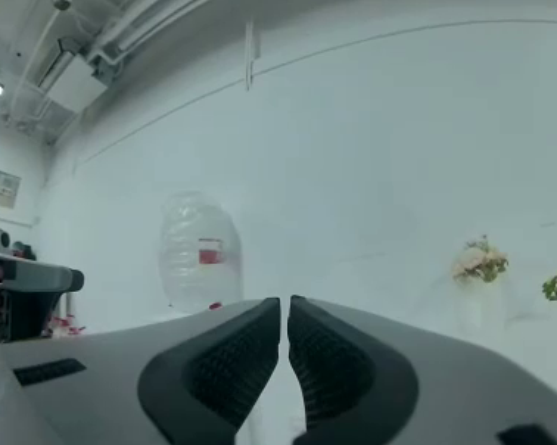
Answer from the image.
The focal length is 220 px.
Input: how much deeper in the frame is pixel (99, 323) than pixel (464, 335)
Output: 0.855 m
Input: Please report the distance between the lens and the wall at pixel (405, 143).
Output: 0.803 m
Input: Which one is closer to the lens, pixel (363, 121) or pixel (179, 111), in this image?
Output: pixel (363, 121)
Input: In this picture, how far from the camera is pixel (321, 276)?
Output: 0.879 m
Input: What distance separates pixel (451, 252) from the wall at pixel (405, 143)?
Output: 0.467 m
Input: Pixel (408, 12) nearer to the lens than pixel (451, 252)? Reply YES or NO.
Output: NO
